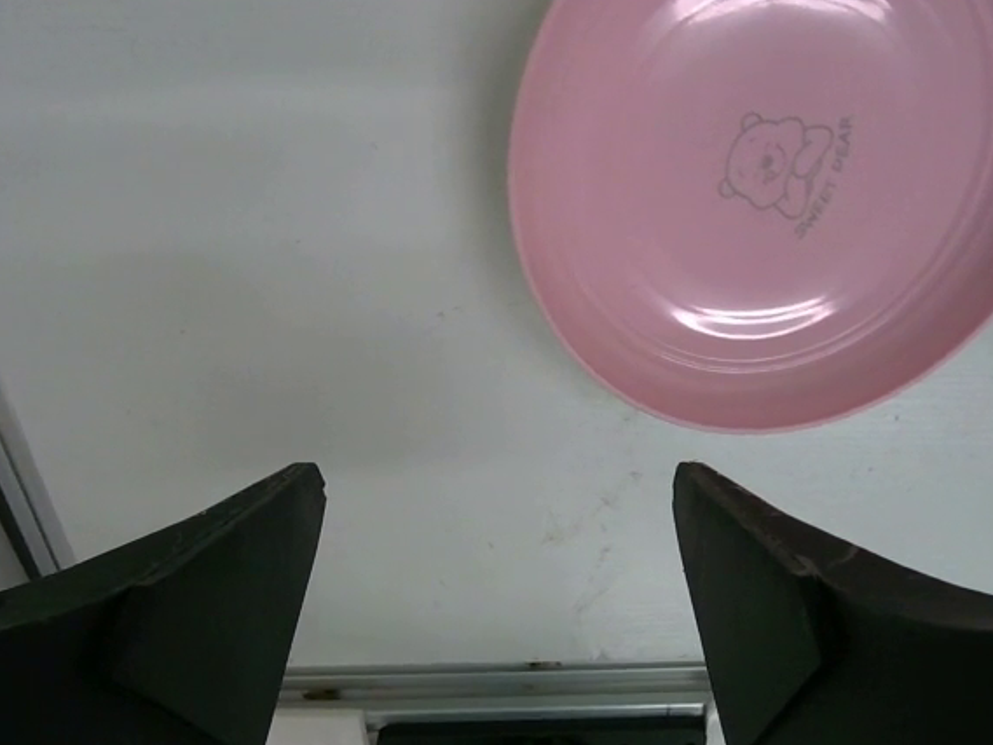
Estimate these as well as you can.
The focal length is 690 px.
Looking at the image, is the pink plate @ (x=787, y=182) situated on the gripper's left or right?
That's right.
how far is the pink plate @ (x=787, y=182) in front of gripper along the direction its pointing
I'd say 141 millimeters.
